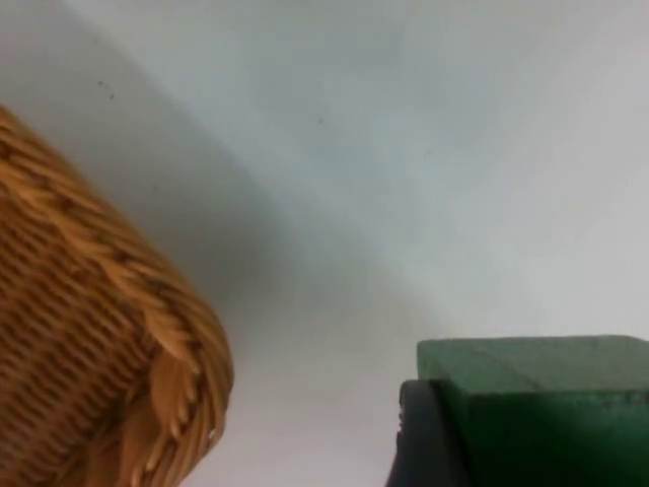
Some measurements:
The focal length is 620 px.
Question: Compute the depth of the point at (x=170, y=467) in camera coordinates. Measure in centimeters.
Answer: 19.3 cm

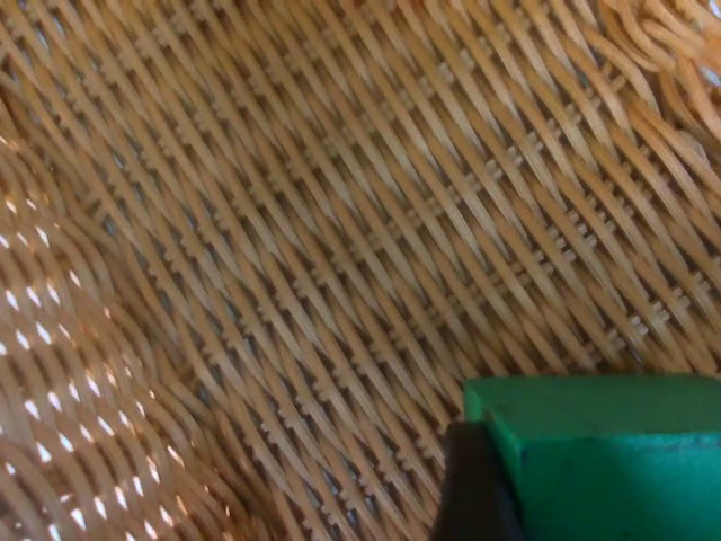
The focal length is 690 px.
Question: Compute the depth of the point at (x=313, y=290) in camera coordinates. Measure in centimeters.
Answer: 16.5 cm

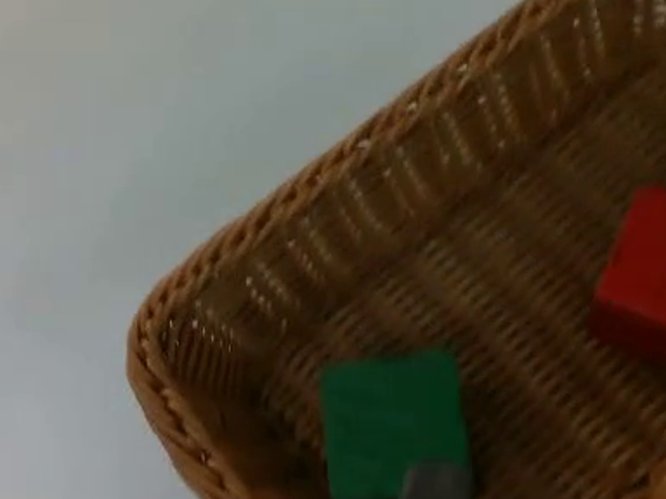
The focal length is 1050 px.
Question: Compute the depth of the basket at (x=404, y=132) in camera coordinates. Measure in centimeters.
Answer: 40.2 cm

